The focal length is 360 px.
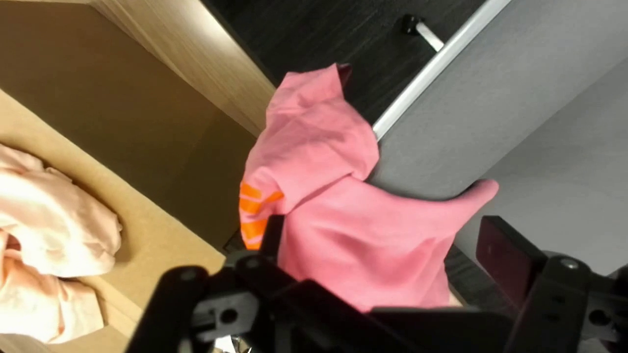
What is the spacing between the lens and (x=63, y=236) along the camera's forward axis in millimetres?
368

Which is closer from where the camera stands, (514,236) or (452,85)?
(514,236)

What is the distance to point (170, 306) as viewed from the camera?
0.305 ft

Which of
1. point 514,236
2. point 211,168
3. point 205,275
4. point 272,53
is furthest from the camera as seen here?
point 272,53

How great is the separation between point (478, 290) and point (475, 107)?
1423mm

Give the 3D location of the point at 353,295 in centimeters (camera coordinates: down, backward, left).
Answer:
(7.3, -22.5, -2.5)

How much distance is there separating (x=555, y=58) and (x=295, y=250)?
0.18 m

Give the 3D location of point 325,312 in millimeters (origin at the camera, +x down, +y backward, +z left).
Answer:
(32, -85, -3)

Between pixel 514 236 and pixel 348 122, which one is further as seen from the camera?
pixel 348 122

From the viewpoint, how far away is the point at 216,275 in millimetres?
116

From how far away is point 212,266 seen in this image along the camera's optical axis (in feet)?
1.29

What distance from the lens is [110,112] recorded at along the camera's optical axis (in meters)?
0.44

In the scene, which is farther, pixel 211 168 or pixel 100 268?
pixel 211 168

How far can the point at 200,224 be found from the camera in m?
0.40

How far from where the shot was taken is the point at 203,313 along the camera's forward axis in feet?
0.34

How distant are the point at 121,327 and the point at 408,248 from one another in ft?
1.38

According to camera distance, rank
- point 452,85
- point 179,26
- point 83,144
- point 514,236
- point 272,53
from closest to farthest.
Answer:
point 514,236 → point 452,85 → point 83,144 → point 179,26 → point 272,53

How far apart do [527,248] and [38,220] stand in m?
0.42

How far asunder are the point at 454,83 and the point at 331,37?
1206 millimetres

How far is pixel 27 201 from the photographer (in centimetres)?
35.5

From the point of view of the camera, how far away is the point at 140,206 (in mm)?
383

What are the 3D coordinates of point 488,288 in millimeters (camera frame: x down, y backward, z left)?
(429, -1407, -679)

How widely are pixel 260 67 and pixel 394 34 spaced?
0.83 metres
